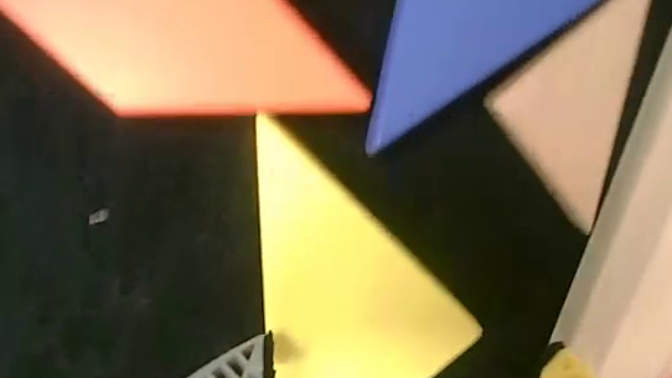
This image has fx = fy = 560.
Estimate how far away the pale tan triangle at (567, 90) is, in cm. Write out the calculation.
Real size ≈ 2.2 cm
Endpoints: (512, 76), (622, 105)
Apparent size = √((622 − 512)² + (105 − 76)²) = 114 px
Distance from the camera = focal length × real size / apparent size = 560 × 2.2 / 114 = 10.8 cm
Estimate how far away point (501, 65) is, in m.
0.103
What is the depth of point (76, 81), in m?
0.111
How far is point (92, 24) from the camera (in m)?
0.103
